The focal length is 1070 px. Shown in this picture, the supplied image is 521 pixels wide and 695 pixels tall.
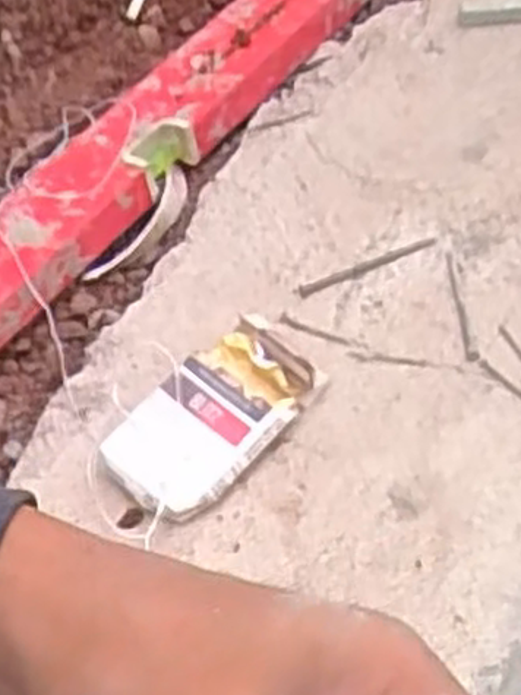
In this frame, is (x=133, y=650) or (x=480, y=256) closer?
(x=133, y=650)

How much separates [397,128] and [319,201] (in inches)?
2.77

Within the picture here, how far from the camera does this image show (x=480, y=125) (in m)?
0.627

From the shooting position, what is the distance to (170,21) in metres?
0.750

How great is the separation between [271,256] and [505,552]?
8.09 inches

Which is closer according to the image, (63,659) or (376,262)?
(63,659)

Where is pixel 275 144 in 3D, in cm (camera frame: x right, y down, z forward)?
(0.9, -11.5, 63.1)

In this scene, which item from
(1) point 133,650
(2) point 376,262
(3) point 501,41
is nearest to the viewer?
(1) point 133,650

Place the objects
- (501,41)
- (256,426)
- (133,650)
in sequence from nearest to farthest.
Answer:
(133,650) < (256,426) < (501,41)

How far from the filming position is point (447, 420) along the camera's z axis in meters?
0.511

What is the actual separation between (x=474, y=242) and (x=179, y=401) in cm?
19.0

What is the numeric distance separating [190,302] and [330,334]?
0.248ft

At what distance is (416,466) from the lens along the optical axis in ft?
1.622

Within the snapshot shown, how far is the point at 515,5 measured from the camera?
677 mm

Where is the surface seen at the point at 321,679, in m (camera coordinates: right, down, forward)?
(0.012, 0.068, 0.212)

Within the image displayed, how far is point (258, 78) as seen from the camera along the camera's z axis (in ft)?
2.203

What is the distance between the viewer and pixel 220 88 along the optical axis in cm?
66.2

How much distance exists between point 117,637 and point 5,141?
54.3cm

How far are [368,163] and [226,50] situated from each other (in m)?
0.129

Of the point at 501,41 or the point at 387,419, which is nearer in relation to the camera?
the point at 387,419

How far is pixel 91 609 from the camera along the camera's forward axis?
8.30 inches

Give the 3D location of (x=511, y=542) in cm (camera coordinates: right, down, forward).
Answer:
(11.2, 8.7, 46.9)

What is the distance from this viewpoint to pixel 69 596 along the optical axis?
213 millimetres
